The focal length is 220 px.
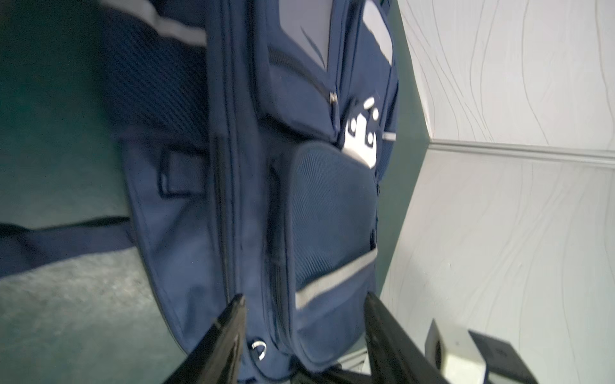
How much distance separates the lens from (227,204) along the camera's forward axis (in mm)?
145

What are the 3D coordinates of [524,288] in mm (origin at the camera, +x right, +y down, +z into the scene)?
(589, 257, 575)

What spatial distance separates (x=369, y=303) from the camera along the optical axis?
0.088 metres

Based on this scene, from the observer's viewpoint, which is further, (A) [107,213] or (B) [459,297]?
(B) [459,297]

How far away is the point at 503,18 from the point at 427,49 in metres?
0.141

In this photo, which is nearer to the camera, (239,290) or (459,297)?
(239,290)

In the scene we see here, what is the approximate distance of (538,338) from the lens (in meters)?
0.532

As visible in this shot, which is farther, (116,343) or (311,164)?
(116,343)

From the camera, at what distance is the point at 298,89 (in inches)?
6.88

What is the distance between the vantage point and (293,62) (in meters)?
0.169

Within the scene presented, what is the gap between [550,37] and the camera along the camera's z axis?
40.3cm

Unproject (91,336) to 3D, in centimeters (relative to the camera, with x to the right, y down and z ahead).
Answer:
(-17.9, 11.8, 17.9)

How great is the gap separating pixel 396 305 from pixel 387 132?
0.615m

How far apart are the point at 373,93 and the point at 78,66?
286 mm

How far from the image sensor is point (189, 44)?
138 millimetres

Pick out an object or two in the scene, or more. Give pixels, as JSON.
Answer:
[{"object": "small metal ring", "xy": [259, 347]}]

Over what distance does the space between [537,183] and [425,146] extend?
1.047 feet

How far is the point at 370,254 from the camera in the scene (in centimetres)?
27.8
